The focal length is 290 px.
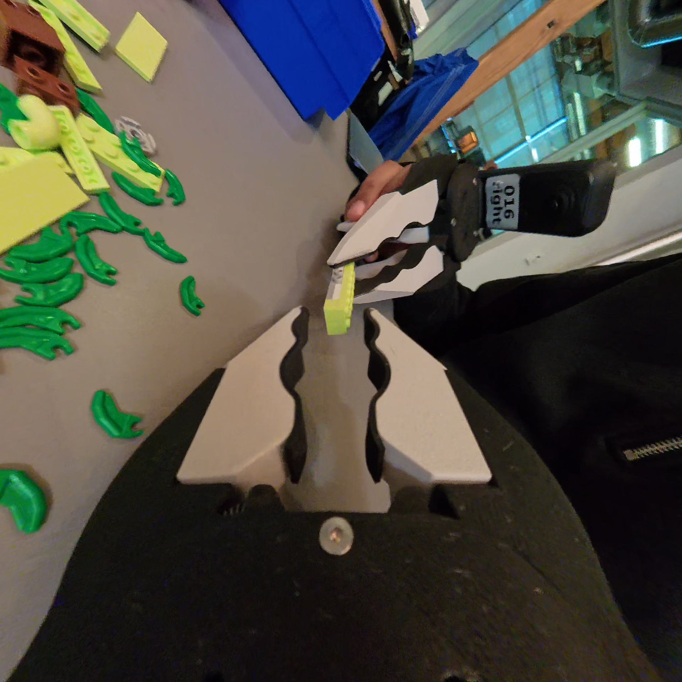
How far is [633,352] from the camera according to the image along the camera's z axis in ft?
0.75

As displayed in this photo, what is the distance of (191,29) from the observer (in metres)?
0.21

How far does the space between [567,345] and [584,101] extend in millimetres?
5802

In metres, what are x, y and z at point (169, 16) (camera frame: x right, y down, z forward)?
(-0.115, -0.219, 0.193)

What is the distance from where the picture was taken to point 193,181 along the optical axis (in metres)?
0.16

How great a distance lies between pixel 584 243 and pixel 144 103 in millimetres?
3354

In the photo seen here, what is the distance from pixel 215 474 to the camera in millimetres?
64

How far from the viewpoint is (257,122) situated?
23.8 cm

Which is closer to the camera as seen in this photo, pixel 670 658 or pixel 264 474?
pixel 264 474

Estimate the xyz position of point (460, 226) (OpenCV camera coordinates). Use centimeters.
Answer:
(9.4, -9.0, 22.6)

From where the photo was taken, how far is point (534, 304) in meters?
0.33

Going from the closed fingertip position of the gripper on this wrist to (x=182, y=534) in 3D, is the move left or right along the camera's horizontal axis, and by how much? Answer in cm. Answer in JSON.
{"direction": "left", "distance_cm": 2.9}

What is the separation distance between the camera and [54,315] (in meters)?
0.09

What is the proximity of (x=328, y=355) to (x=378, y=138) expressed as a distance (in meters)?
2.05

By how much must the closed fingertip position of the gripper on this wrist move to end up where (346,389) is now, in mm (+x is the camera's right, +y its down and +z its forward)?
(4, 49, 55)

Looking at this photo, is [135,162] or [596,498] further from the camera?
[596,498]

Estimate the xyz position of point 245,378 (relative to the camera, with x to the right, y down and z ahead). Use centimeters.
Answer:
(-3.0, 1.2, 9.1)

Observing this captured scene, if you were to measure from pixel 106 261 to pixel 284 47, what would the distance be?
0.987ft

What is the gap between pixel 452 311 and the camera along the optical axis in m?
0.39

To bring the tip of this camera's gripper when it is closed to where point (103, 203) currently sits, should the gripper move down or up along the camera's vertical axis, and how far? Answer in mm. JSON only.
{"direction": "up", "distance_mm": 40}

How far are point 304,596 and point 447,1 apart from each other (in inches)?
290.12

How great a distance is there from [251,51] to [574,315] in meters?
0.40

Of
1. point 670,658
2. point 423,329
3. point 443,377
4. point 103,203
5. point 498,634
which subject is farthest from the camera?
point 423,329

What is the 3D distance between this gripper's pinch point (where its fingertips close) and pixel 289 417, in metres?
0.08

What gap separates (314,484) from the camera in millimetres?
153

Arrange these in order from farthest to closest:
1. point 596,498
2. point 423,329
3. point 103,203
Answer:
1. point 423,329
2. point 596,498
3. point 103,203

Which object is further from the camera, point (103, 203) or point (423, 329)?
point (423, 329)
